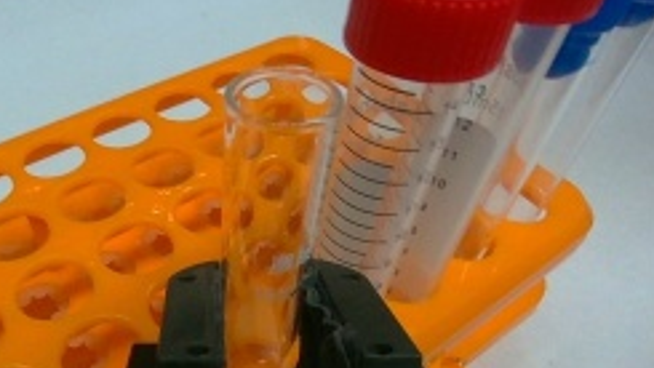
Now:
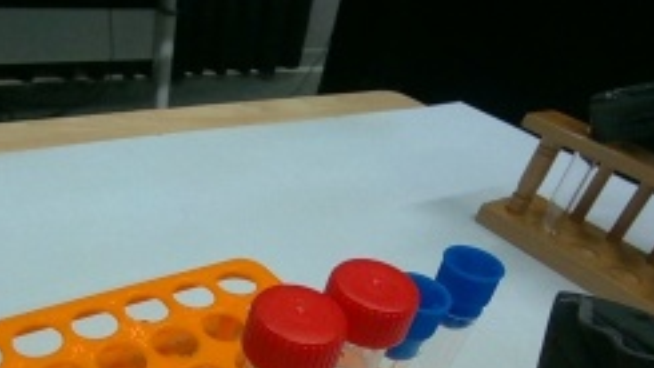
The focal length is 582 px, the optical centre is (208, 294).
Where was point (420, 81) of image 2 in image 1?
out of view
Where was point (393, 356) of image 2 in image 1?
[559, 66]
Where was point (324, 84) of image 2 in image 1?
out of view
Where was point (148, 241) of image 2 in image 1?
[169, 54]
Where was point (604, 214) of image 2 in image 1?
out of view
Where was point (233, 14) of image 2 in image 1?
out of view
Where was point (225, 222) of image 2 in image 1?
[257, 20]
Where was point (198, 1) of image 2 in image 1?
out of view
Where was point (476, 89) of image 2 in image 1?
out of view
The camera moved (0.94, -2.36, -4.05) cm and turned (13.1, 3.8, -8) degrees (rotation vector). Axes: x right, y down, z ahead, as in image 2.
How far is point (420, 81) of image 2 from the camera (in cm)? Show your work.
Match in image 1: out of view, so can't triangulate
Estimated depth ≈ 133.9 cm
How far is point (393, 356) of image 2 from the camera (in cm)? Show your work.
Match in image 1: (559, 66)
Lens distortion: small
Corrected for the turn = (559, 66) rotated by (-13.1, -3.8, 8) degrees = (509, 257)
Shift in x = 509 − 393 = 116 px
Pixels from centre = 509 − 208 = 301 px
Depth = (focal length × move right − pixels from centre × move ahead) ÷ shift = (582 × 0.94 − 301 × (-4.05)) ÷ 116 = (547.08 − (-1219.05)) ÷ 116 = 1766.13 ÷ 116 = 15.2 cm
